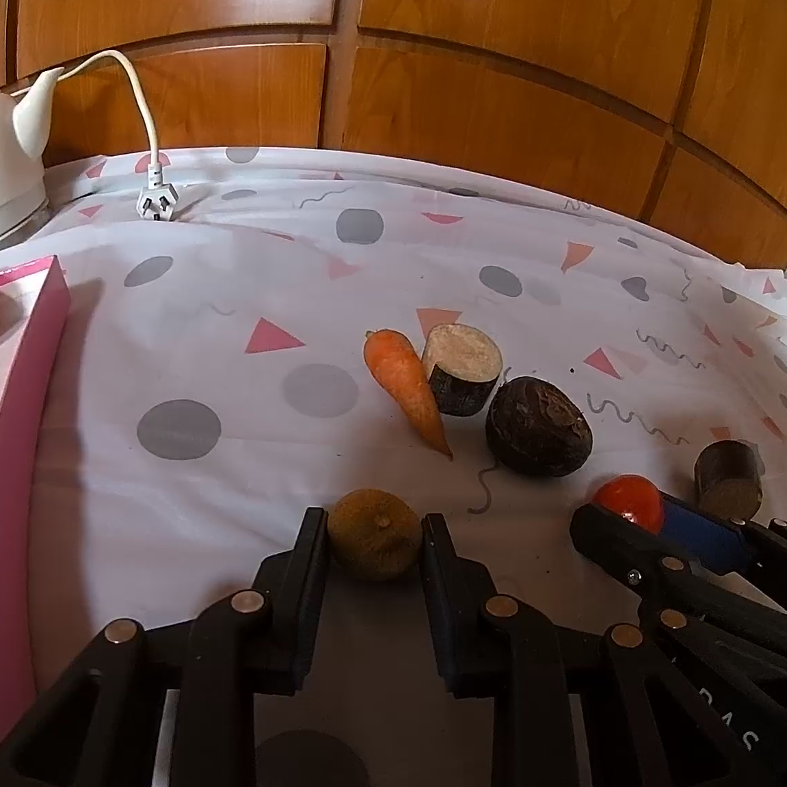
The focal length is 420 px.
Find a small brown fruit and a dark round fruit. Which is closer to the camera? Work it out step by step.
Small brown fruit: at (373, 527), depth: about 10.6 cm
Dark round fruit: at (537, 431), depth: about 14.1 cm
Comparison: 10.6 < 14.1
Closer: small brown fruit
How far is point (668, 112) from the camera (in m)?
0.29
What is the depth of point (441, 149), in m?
0.35
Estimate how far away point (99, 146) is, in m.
0.30
